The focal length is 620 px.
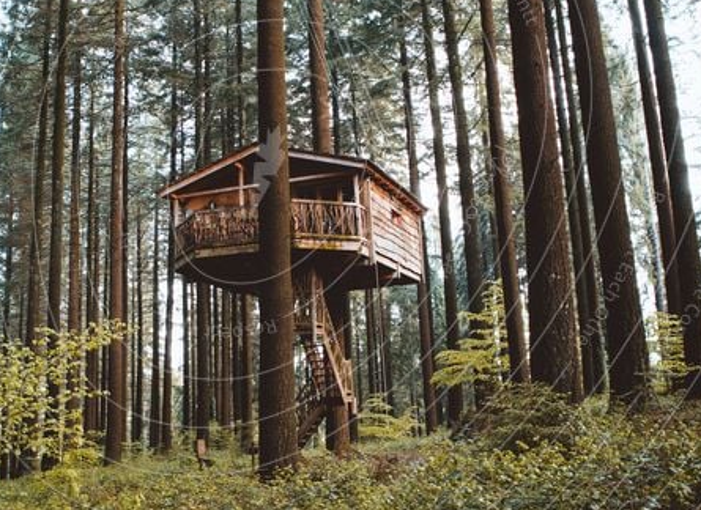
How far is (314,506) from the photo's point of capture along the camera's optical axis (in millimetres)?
6821

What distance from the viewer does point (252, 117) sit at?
25.5 metres

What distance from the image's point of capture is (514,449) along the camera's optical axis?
7.19 meters

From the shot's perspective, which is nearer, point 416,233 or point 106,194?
point 416,233

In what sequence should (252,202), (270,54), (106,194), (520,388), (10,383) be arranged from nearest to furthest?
(10,383) < (520,388) < (270,54) < (252,202) < (106,194)

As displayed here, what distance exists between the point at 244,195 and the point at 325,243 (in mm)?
2665

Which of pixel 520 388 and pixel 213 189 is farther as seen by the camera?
pixel 213 189

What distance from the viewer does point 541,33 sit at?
747 centimetres

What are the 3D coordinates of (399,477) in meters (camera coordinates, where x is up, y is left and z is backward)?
(-2.75, -0.56, -8.12)

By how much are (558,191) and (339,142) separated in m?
20.7

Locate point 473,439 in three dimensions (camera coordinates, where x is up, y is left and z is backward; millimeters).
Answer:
(-2246, -1450, -8099)

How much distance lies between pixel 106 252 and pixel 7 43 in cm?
1329

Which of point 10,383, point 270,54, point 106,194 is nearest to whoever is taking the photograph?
point 10,383

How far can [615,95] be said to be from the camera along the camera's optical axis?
68.5 feet

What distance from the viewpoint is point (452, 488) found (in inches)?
229

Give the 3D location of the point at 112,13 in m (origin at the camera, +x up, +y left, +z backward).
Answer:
(7.73, 7.60, -18.61)

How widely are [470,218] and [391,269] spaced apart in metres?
2.92

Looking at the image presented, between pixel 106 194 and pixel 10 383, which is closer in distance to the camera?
pixel 10 383

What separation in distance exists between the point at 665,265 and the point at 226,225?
11057 mm

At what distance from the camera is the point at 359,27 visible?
21.0 m

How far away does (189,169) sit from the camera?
26893mm

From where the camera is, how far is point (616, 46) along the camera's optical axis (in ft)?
61.9

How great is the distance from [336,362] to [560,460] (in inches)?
385
